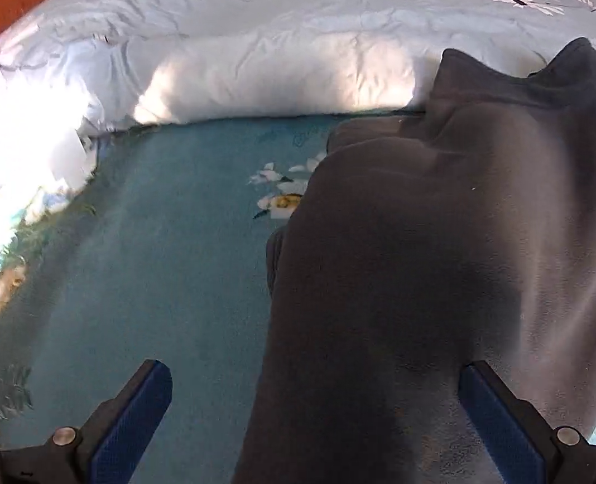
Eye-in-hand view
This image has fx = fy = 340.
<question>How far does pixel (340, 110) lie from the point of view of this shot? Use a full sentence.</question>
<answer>The distance between the lens and pixel (340, 110) is 0.36 m.</answer>
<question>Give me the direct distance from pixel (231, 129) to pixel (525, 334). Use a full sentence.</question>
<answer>From pixel (231, 129) to pixel (525, 334) it is 0.38 m.</answer>
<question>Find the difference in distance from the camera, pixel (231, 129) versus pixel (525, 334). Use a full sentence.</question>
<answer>Relative to pixel (525, 334), pixel (231, 129) is further back by 0.28 m.</answer>
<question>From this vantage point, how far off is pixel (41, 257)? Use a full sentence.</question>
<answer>The camera sees pixel (41, 257) at a depth of 0.36 m.</answer>
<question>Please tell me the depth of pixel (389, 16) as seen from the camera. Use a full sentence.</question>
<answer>Relative to the camera, pixel (389, 16) sits at a depth of 0.45 m.</answer>
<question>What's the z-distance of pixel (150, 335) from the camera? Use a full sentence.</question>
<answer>Measured from the camera, pixel (150, 335) is 0.26 m away.</answer>
